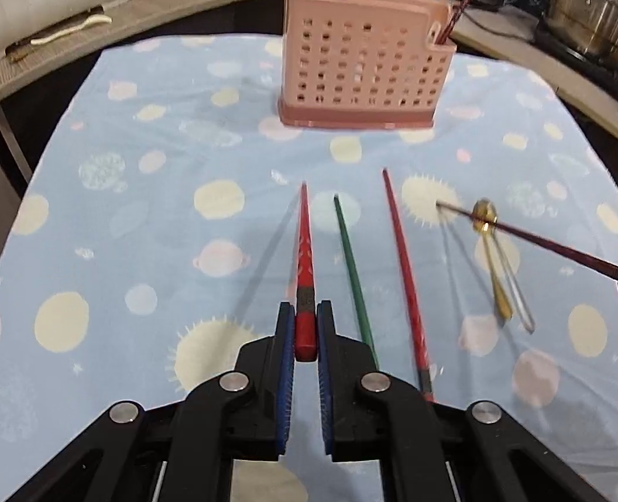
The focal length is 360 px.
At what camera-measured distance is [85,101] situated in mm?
370

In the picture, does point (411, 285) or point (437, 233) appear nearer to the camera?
point (411, 285)

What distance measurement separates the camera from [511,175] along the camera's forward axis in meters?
0.361

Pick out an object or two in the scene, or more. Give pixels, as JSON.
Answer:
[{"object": "bright red chopstick", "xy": [305, 260]}]

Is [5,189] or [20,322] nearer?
[20,322]

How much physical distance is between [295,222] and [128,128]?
225mm

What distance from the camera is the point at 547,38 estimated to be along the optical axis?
0.599m

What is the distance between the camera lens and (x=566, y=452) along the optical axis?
0.624 ft

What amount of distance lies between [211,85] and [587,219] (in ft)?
1.595

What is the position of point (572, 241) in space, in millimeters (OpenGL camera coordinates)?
(279, 3, -308)

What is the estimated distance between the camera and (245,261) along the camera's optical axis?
279 mm

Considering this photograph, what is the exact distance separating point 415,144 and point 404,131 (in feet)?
0.075

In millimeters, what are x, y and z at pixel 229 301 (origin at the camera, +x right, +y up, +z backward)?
(-58, -38, -259)

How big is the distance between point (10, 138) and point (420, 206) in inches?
23.72

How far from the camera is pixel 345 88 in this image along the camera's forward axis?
342 millimetres

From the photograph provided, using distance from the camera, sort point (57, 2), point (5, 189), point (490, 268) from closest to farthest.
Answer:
point (490, 268) < point (57, 2) < point (5, 189)

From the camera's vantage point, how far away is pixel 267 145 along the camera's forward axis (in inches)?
13.99

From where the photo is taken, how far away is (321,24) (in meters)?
0.282
